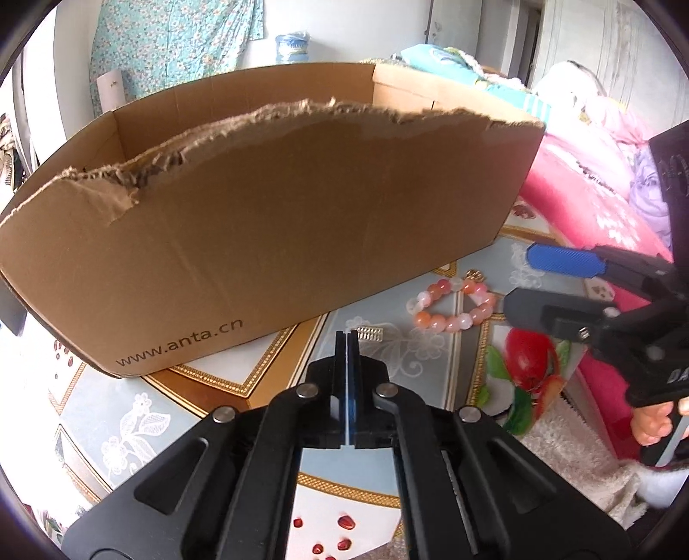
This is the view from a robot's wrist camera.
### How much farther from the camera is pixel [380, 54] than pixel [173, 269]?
~164.3 cm

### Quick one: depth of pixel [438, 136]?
~8.9 cm

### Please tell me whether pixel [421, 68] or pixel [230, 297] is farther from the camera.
pixel [421, 68]

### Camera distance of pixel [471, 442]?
~5.3 cm

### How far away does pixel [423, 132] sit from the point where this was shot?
~8.4 cm

